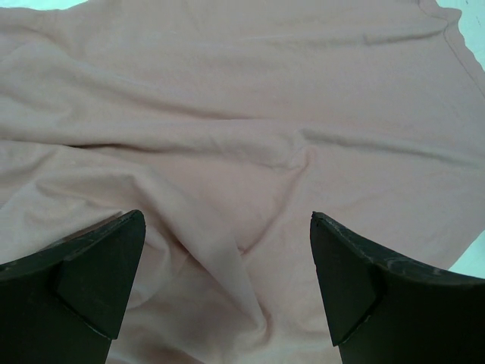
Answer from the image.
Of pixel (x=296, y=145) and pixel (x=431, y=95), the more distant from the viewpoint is pixel (x=431, y=95).
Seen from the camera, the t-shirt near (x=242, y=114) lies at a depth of 284 millimeters.
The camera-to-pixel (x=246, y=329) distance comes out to 268 millimeters.
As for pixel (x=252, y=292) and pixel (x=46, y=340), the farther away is pixel (x=252, y=292).
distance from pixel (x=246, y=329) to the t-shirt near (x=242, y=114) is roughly 199 millimeters
